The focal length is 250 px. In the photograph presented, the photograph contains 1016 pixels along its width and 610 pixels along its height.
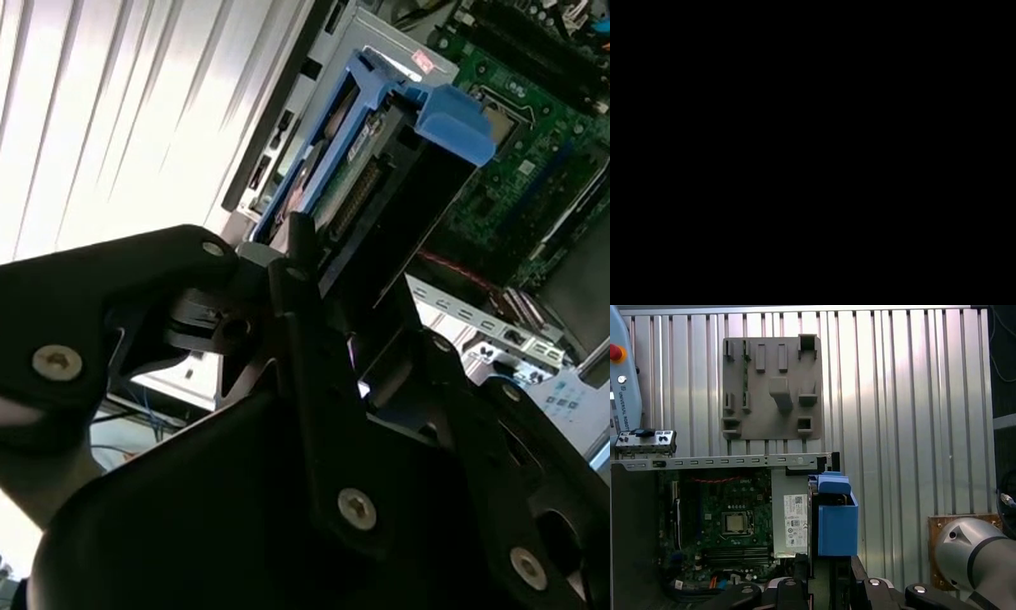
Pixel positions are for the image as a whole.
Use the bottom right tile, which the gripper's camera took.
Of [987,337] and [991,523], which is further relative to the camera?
[987,337]

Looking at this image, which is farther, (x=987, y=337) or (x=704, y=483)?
(x=987, y=337)

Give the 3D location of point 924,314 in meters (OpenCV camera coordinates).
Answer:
(0.245, -0.322, 0.548)

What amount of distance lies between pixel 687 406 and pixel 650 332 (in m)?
0.182

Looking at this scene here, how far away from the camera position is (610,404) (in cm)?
49.5

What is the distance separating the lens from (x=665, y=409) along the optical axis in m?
0.527

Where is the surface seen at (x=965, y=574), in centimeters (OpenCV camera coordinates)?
(27.4, 20.5, 44.7)

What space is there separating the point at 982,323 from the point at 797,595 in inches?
27.29

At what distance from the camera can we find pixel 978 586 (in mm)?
415

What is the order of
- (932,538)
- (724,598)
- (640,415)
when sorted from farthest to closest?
(932,538)
(640,415)
(724,598)

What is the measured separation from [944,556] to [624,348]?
755 millimetres

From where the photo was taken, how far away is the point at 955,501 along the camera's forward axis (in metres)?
0.541

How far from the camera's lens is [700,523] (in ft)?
1.659

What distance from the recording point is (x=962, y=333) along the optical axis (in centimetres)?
55.0

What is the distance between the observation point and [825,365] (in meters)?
0.539

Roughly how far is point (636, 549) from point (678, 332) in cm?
44.2

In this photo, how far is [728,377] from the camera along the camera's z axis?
52.5 cm

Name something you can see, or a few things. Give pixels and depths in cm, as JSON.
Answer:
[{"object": "blue bracket", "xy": [837, 524], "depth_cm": 12.1}]
